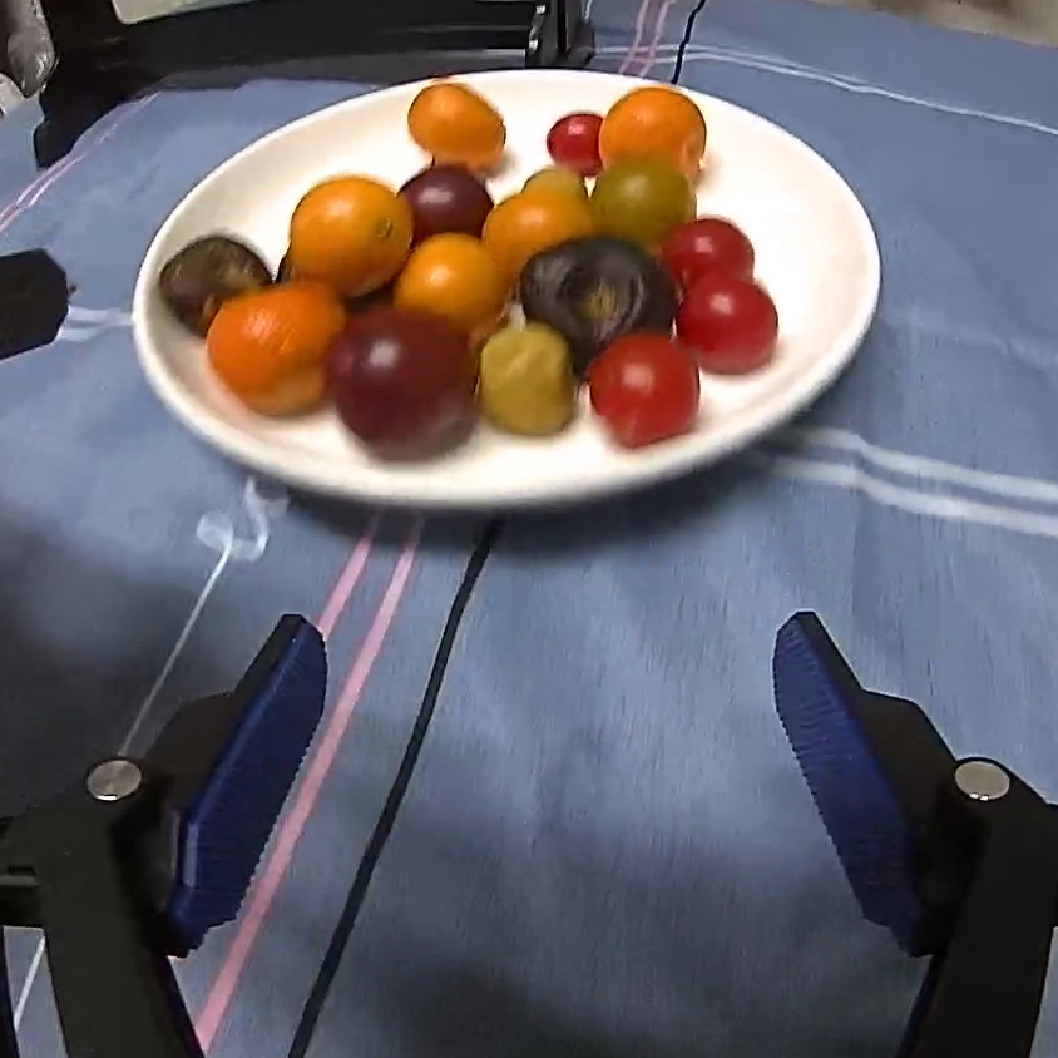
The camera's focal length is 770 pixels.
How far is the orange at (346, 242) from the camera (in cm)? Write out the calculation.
Real span ≈ 3.3 cm
Edges: (330, 285), (372, 179)
Span in pixels = √((372 - 330)² + (285 - 179)²) = 114 px
Depth = focal length × real span / span in pixels = 770 × 3.3 / 114 = 22.3 cm
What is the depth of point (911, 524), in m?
0.197
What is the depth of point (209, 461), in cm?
22.2
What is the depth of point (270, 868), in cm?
14.1
